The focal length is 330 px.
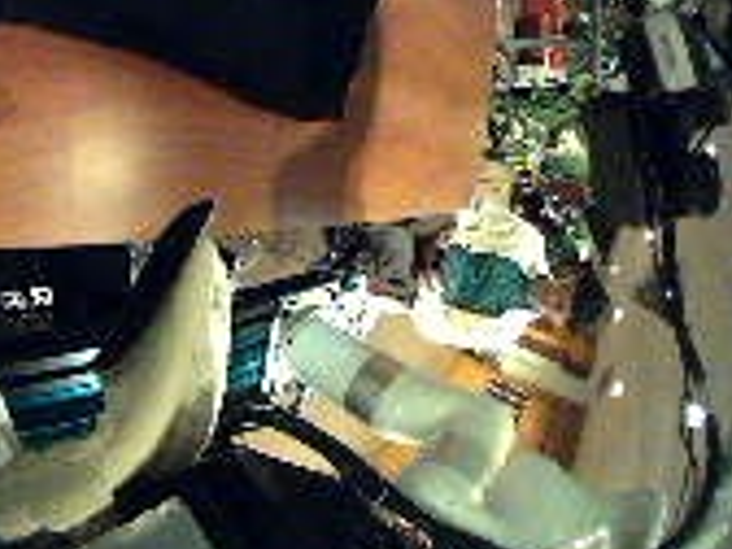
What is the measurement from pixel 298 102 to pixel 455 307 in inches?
46.39

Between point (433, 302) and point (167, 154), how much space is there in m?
1.15

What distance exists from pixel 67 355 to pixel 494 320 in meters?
1.29

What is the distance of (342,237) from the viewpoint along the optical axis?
164.7 centimetres

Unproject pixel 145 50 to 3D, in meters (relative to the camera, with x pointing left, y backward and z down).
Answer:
(0.127, -0.136, -0.133)

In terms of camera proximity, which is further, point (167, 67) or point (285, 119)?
point (285, 119)

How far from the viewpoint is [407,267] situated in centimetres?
109.5

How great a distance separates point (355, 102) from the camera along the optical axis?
334mm

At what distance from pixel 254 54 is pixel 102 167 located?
14.1 cm

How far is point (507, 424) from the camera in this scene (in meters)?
0.36

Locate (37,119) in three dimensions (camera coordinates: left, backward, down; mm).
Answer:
(174, -104, -75)

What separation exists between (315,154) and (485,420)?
0.34 m

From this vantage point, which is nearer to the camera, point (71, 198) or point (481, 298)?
point (71, 198)

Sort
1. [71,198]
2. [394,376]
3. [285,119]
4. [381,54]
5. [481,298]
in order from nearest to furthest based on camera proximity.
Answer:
1. [71,198]
2. [285,119]
3. [381,54]
4. [394,376]
5. [481,298]

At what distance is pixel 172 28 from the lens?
13.8cm

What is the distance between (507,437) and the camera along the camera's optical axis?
0.35 metres

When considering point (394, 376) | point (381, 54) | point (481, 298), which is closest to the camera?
point (381, 54)

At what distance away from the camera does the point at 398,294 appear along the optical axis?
4.053 feet

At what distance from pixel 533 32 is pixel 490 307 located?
409.1 centimetres

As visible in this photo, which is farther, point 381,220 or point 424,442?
point 381,220

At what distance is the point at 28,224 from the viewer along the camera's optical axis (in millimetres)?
123

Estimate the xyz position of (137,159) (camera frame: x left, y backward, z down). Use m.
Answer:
(0.144, -0.167, -0.070)

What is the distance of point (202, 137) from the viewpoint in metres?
0.20
